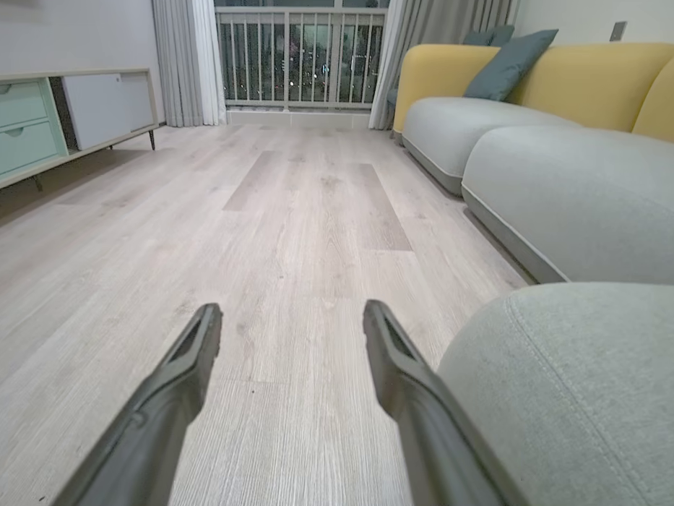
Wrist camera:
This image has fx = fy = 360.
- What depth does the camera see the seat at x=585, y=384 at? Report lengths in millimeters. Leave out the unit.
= 281
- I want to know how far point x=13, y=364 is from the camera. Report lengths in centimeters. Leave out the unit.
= 66.6
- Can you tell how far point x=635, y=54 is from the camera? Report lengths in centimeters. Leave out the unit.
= 158.3
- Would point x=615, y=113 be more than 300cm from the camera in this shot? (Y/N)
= N.
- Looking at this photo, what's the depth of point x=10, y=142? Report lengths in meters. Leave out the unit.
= 1.220
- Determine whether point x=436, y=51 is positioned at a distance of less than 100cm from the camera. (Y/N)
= N.
